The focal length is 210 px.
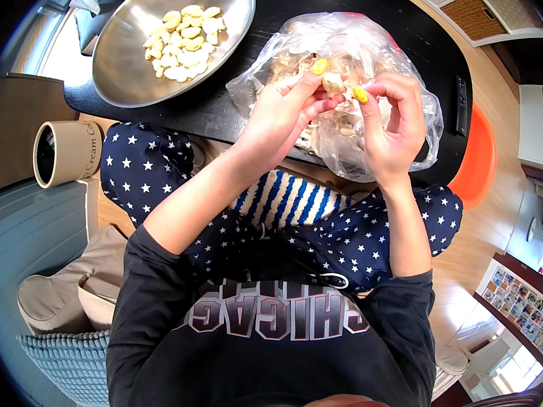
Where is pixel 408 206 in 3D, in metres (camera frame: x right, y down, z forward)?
(0.160, 0.002, 0.208)

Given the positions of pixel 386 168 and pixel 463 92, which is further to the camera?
pixel 463 92

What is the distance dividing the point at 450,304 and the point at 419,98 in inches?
85.53

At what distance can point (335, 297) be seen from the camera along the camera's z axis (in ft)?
0.778

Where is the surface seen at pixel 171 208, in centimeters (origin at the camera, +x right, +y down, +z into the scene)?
(-11.9, 0.5, 22.8)

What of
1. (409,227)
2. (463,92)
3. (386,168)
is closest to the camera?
(386,168)

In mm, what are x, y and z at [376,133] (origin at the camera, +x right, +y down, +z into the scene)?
(93, -64, 163)

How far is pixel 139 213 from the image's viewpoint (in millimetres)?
269

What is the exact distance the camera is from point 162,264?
9.53 inches

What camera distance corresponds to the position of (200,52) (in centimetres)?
25.2

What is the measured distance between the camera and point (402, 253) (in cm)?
25.1

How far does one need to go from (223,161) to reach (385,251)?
29.9cm

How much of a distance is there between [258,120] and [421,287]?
1.054 feet

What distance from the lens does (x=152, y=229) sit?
0.238 m

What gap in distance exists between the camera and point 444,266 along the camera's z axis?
0.940 meters

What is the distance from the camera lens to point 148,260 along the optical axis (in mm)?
232

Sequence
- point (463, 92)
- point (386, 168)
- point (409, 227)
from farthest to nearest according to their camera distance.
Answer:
1. point (463, 92)
2. point (409, 227)
3. point (386, 168)

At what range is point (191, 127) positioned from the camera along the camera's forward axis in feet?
0.958

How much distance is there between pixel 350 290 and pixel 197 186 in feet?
1.169

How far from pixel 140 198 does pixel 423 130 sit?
34.0cm

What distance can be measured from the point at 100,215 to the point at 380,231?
1101 millimetres
